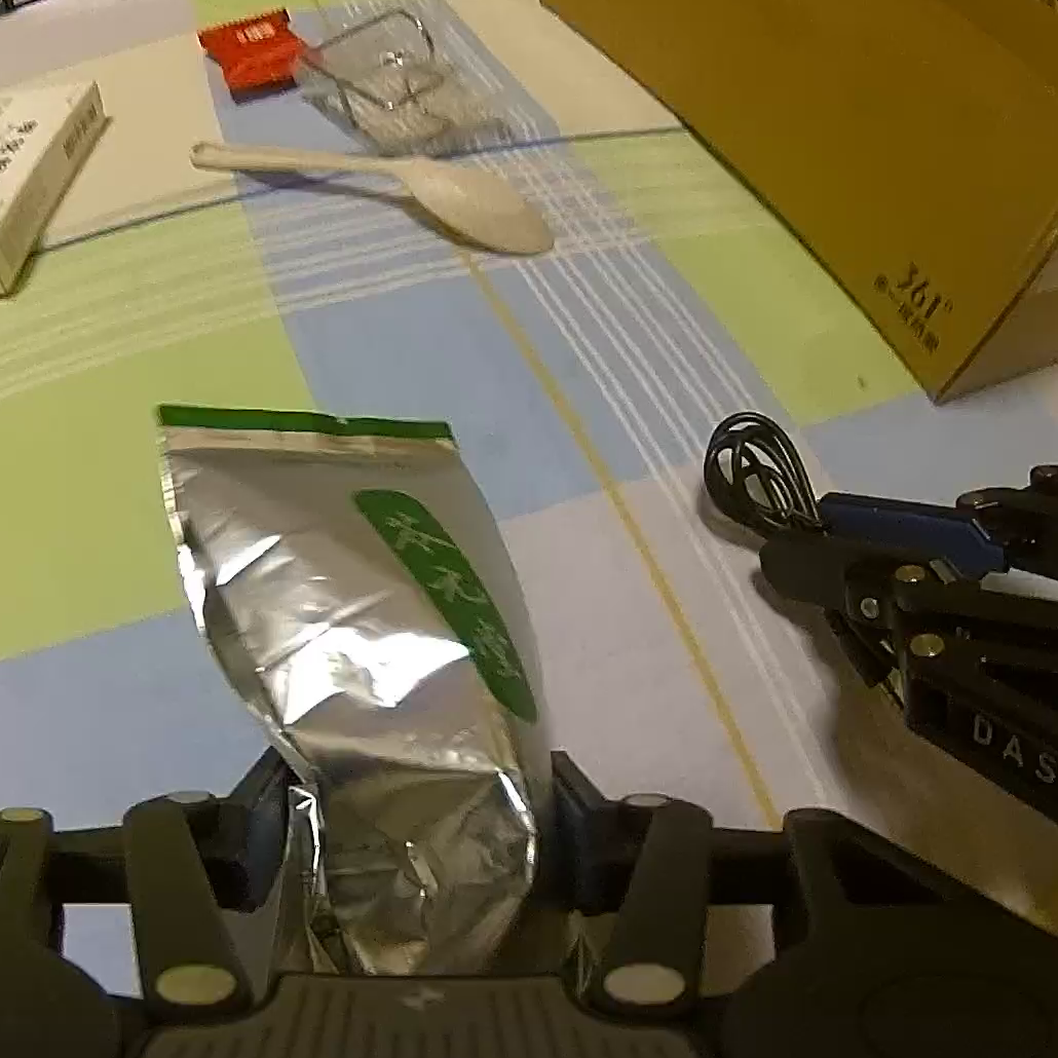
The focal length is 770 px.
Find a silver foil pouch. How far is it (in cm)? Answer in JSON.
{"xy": [350, 583], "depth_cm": 13.9}
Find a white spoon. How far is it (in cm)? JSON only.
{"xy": [476, 203], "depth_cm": 25.0}
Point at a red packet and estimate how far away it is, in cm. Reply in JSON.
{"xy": [259, 50], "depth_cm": 29.4}
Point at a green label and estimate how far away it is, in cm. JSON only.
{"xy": [424, 546], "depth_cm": 15.0}
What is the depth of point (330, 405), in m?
0.225
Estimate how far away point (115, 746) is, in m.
0.177
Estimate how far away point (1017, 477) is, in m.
0.227
